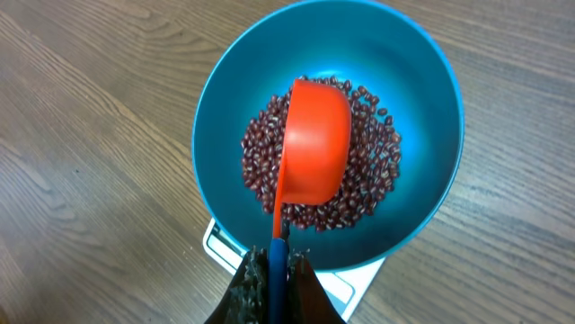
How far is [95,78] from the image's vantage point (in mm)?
407

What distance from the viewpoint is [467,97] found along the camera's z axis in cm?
23.7

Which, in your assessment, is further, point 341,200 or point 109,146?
point 109,146

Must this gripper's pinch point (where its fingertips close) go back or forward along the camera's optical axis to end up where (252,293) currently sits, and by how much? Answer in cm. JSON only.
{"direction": "back", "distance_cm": 3.0}

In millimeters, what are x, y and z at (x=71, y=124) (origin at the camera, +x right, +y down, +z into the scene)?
(-306, -51, 413)

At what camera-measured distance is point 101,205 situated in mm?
371

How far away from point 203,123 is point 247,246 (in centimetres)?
9.1

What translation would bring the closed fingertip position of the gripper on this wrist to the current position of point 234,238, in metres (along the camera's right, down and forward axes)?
(-0.032, 0.014, 0.088)

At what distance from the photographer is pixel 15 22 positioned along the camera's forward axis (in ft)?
1.64

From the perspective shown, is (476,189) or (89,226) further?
(89,226)

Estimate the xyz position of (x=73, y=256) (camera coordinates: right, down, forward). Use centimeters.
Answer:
(-27.8, 12.5, 37.9)

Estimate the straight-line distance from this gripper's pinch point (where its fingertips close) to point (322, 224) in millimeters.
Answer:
127

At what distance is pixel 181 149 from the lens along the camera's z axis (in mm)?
336

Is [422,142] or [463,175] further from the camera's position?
[463,175]

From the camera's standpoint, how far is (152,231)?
13.22 inches

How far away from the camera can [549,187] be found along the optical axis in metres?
0.21

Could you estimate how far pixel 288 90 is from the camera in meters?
0.24

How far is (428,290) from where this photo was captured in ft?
0.75

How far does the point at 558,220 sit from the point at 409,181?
0.11 meters

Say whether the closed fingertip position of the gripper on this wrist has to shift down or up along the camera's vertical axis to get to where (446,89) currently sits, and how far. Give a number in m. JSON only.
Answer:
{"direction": "up", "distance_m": 0.072}

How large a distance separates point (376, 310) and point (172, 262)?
0.22m

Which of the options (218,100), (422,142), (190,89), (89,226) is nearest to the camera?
(422,142)

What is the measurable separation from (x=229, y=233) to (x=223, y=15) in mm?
268

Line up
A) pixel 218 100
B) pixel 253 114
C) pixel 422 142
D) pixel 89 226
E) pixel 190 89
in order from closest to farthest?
pixel 422 142 < pixel 218 100 < pixel 253 114 < pixel 190 89 < pixel 89 226

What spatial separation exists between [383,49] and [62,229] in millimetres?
451

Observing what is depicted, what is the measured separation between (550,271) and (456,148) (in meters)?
0.15

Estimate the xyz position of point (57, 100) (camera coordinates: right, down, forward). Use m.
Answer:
(-0.343, -0.090, 0.434)
